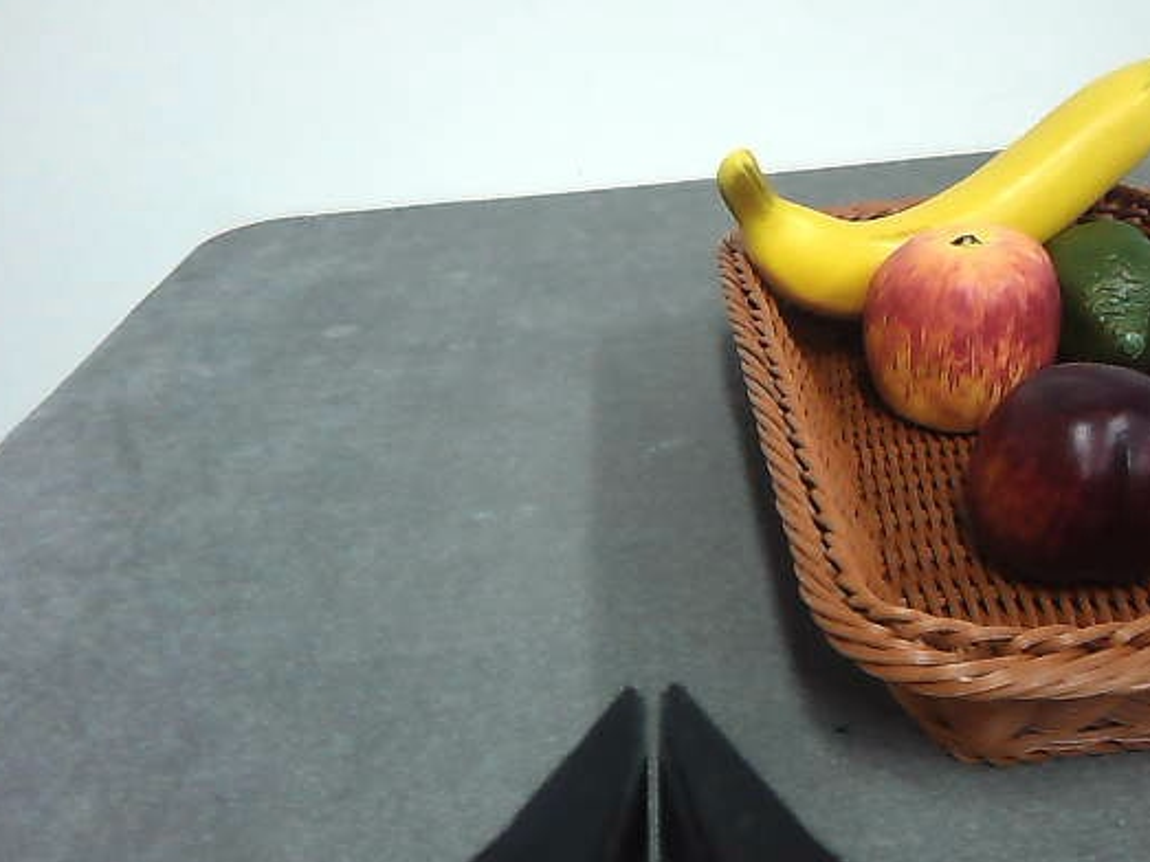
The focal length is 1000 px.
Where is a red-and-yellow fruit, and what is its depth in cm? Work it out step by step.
Position in the image: (961, 315)
Endpoints: (961, 225), (961, 432)
Size in pixels = 432 - 225 = 207 px
Actual size: about 7.4 cm
Distance from the camera = focal length * actual size / size in pixels = 1000 * 7.4 / 207 = 35.7 cm
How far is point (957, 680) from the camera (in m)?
0.207
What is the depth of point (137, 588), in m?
0.352
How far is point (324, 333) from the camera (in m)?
0.531
